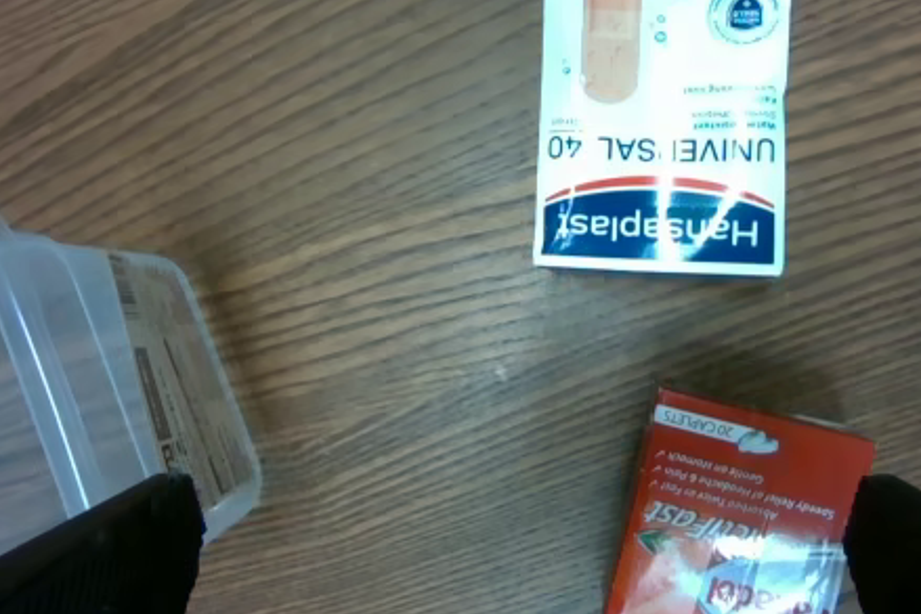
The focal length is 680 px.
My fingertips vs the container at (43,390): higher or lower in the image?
Lower.
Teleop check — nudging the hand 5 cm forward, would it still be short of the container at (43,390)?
Yes.
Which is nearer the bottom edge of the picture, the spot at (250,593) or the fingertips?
The spot at (250,593).
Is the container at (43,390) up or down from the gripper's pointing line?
Down.
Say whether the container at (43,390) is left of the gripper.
Yes.
